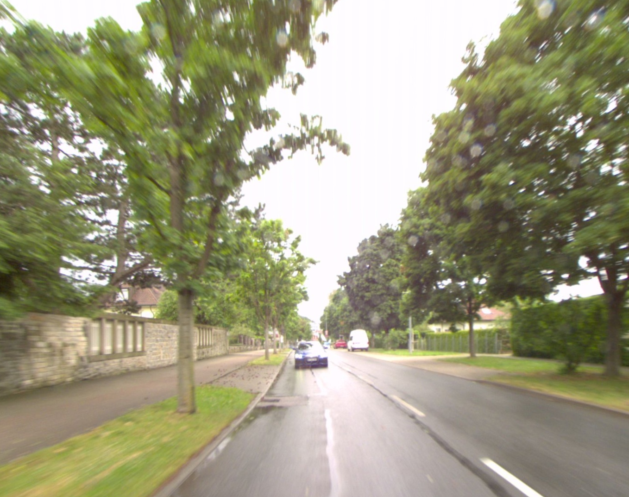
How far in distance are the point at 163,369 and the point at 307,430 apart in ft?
46.0

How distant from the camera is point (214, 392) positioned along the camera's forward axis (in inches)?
461

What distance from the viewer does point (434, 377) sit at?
610 inches

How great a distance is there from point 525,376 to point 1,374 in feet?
51.2

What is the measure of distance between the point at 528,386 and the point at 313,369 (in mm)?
12552

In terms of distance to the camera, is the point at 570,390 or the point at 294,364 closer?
the point at 570,390

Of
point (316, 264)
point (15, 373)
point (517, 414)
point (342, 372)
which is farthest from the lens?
point (316, 264)

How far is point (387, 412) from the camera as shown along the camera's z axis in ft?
28.3

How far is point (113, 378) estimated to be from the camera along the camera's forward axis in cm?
1460

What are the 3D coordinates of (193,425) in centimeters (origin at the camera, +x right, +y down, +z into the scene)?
(-224, 324, 743)

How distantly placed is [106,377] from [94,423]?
7.75m

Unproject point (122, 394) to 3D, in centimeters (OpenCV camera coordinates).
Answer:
(-501, 381, 1076)

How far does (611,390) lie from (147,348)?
16968 mm

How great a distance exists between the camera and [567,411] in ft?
25.4

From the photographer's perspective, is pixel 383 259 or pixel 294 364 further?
pixel 383 259

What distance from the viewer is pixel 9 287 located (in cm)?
1053

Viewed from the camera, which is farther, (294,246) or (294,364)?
(294,246)

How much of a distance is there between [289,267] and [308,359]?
27.6 ft

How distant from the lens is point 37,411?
8231 millimetres

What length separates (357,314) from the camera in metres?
55.4

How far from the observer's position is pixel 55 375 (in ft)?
37.1

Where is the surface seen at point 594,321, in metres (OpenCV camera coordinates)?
(9.26, 2.34, 13.21)

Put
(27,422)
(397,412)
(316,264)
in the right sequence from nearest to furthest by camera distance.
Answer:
(27,422) < (397,412) < (316,264)
